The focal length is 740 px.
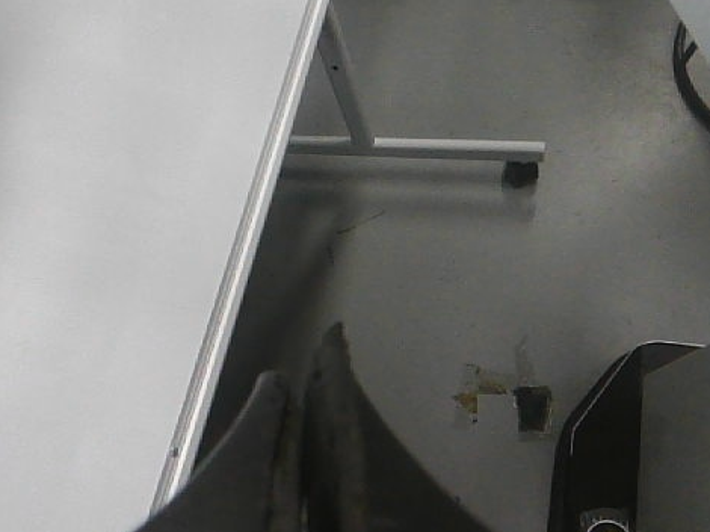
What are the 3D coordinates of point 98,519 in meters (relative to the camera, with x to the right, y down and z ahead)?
(-0.135, 0.133, 0.387)

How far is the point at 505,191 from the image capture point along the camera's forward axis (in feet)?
4.207

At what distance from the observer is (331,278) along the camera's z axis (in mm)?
1284

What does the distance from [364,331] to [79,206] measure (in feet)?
2.792

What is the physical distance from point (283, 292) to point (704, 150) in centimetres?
72.8

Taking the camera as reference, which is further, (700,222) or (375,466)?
(700,222)

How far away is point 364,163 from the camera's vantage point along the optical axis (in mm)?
1376

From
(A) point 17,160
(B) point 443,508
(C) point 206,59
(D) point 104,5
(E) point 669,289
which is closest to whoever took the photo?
(B) point 443,508

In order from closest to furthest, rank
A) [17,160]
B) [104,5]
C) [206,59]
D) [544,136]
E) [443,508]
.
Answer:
[443,508]
[17,160]
[104,5]
[206,59]
[544,136]

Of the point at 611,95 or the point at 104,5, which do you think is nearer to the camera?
the point at 104,5

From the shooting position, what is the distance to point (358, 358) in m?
1.206

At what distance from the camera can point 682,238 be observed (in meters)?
1.177

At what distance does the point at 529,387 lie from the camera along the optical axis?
112.0 centimetres

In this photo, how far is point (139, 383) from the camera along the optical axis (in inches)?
16.22

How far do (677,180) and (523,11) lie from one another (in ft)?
1.518

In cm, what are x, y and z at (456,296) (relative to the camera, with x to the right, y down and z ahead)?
(16.5, 5.0, 121.4)

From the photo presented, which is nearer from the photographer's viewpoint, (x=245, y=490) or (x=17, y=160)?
(x=245, y=490)

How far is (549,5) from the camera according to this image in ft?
4.732

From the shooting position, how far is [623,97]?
4.315ft

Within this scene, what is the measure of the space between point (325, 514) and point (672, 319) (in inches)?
44.51

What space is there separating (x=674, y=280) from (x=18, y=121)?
101.1 centimetres

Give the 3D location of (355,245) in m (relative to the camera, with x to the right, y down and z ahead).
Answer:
(0.001, -0.036, 1.302)

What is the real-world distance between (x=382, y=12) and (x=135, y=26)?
1.176 metres
